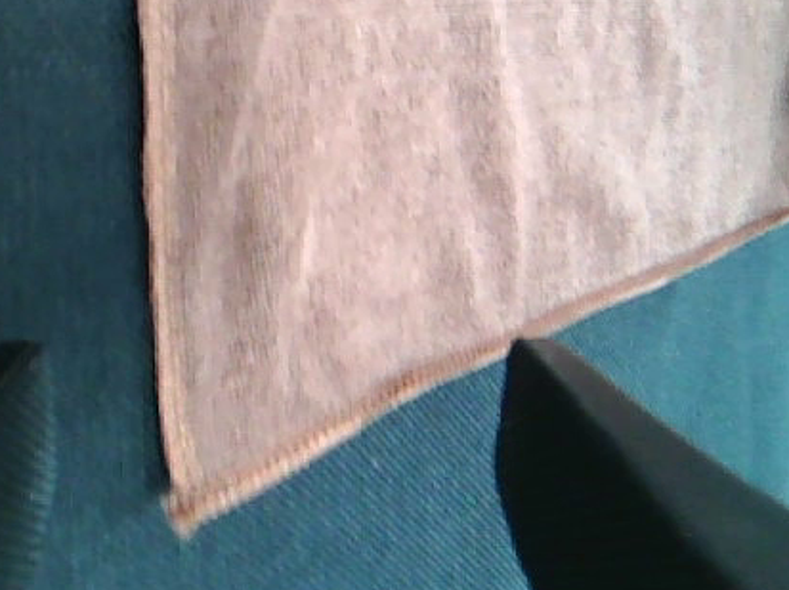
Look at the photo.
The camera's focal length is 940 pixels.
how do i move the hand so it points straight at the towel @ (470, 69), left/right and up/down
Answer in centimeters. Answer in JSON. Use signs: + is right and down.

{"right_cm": 4.7, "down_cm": -1.4}

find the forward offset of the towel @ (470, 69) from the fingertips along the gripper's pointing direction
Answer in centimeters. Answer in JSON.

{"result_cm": 11.2}

